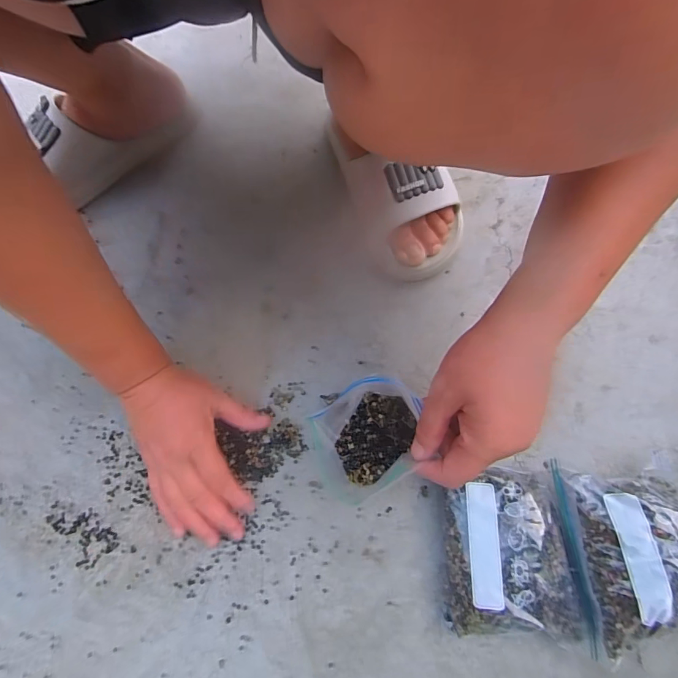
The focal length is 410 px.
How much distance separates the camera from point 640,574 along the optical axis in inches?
12.58

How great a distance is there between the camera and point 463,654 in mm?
357

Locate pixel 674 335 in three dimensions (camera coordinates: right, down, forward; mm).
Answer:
(367, -4, 450)

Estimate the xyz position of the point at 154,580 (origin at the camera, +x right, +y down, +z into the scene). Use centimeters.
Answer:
(-17.4, 22.7, 38.6)

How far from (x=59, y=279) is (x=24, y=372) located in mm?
248

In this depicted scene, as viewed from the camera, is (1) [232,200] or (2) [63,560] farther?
(1) [232,200]

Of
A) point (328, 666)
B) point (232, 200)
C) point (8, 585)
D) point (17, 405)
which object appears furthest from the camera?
point (232, 200)

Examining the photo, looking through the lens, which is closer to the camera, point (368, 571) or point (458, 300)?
point (368, 571)

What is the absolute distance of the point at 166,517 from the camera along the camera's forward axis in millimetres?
387

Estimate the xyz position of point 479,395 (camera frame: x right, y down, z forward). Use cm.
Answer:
(8.9, 3.6, 26.1)

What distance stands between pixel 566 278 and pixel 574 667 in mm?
335

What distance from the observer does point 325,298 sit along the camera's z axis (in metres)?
0.49

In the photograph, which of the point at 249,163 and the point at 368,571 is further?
the point at 249,163

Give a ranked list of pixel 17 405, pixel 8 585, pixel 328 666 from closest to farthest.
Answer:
pixel 328 666
pixel 8 585
pixel 17 405

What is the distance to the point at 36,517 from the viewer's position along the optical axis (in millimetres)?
411

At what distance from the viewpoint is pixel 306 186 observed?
1.810 ft

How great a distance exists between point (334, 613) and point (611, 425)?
322 mm

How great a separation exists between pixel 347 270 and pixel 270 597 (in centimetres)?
35.3

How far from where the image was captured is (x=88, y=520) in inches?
15.95

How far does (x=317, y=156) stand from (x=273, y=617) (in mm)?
533

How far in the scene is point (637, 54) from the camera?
12.5 centimetres

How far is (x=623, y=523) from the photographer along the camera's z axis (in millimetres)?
333

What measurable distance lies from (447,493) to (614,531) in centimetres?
13.3
